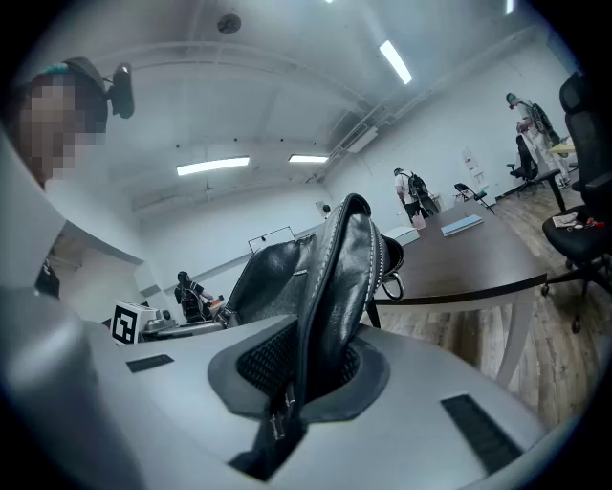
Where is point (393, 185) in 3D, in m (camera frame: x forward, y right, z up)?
(3.593, 2.535, 1.645)

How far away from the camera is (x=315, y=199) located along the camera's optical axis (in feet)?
16.401

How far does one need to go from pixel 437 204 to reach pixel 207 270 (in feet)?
18.468

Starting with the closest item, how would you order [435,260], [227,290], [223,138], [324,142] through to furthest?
[435,260] < [223,138] < [227,290] < [324,142]

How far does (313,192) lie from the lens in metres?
5.045

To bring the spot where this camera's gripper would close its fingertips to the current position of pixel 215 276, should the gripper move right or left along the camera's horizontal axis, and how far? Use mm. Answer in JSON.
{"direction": "left", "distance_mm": 1935}

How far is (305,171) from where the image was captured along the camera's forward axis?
4673 millimetres

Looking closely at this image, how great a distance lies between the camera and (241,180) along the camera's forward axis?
11.194 feet

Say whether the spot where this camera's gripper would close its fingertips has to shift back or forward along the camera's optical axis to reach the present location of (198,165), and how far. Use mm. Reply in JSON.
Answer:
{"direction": "forward", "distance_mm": 1670}

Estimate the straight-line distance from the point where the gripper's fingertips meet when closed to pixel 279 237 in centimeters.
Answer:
368.7

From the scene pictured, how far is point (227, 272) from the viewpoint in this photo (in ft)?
9.765

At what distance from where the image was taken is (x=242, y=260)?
3.220 m

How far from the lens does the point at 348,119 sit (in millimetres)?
3099

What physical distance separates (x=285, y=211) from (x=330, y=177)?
2366mm

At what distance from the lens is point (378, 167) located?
3.714 metres

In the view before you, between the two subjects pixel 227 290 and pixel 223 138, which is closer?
pixel 223 138

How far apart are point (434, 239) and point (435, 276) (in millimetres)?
398

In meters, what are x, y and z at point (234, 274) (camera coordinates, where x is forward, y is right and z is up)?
(3.054, -1.586, -0.714)

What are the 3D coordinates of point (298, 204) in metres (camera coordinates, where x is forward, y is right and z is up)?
(4.558, -0.190, 1.238)

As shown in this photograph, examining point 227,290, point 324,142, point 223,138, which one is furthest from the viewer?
point 324,142

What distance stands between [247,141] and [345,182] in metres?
3.452

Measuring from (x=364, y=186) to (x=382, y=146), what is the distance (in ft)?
4.276

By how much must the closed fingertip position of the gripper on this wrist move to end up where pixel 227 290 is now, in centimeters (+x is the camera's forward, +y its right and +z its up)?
(276.1, -169.5, -99.5)

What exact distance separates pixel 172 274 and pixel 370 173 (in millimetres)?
5748

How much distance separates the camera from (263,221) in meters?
3.772

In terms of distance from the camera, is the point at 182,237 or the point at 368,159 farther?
the point at 368,159

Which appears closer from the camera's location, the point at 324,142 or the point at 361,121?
the point at 361,121
